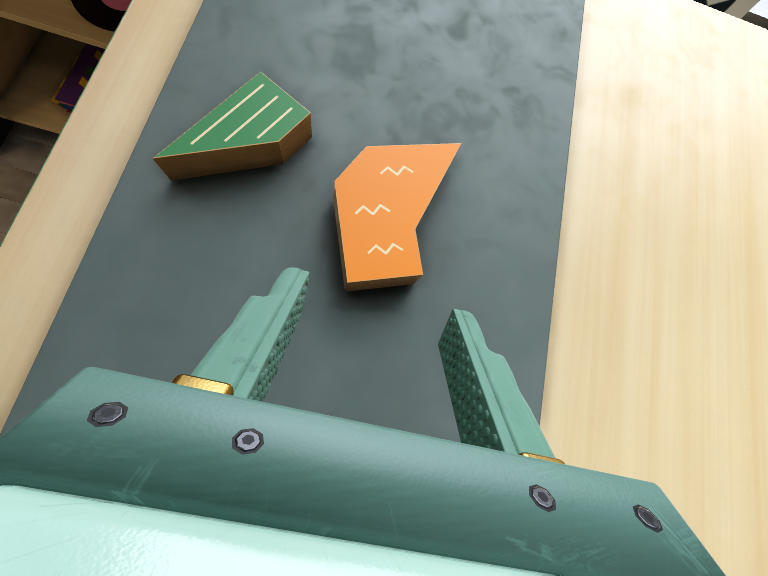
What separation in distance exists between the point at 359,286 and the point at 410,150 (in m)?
0.089

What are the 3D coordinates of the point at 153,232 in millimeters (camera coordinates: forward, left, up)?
(201, 132, 32)

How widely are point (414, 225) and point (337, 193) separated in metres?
0.048

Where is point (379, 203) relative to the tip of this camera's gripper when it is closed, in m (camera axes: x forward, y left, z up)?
(0.050, 0.000, 0.058)

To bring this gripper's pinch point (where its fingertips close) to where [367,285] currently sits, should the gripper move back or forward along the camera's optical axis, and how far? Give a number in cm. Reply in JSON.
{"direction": "forward", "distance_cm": 5.1}

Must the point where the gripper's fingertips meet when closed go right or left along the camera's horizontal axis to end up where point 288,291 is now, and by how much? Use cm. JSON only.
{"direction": "left", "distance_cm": 3.1}

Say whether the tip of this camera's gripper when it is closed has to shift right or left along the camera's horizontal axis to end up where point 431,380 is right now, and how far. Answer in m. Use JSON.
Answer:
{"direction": "right", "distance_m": 0.031}

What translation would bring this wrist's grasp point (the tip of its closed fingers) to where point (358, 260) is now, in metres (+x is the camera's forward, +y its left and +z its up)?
(0.040, 0.011, 0.025)

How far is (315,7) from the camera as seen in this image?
0.830 ft

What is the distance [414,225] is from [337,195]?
0.155 feet

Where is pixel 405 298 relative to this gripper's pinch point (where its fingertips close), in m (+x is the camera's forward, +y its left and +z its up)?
(0.065, -0.016, 0.003)

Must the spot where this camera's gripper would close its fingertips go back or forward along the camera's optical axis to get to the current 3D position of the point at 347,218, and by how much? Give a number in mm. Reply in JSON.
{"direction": "forward", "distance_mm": 45}

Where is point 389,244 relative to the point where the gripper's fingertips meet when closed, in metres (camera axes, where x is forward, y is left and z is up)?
(0.045, -0.006, 0.034)

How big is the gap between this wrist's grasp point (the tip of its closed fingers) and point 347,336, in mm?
60

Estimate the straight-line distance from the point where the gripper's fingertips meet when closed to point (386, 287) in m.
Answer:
0.065

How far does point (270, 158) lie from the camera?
214mm

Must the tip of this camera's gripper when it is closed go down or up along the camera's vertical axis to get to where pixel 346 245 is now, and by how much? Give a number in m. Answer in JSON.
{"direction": "up", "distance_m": 0.033}

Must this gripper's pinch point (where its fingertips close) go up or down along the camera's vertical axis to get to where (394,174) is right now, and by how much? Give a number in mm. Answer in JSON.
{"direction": "up", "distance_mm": 77}

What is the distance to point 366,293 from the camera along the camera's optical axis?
0.214m

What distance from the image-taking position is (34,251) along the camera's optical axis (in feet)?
0.644
